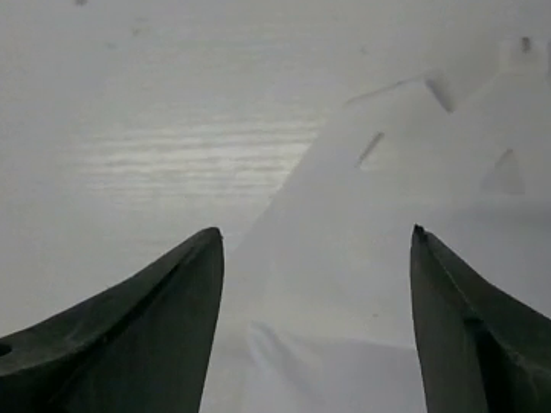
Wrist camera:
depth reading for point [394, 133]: 24.2 centimetres
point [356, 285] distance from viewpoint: 25.2 centimetres
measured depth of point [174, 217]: 27.6 centimetres
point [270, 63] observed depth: 25.6 centimetres
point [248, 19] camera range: 25.8 centimetres
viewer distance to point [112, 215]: 28.6 centimetres
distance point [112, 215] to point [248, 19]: 10.9 centimetres
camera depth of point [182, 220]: 27.5 centimetres
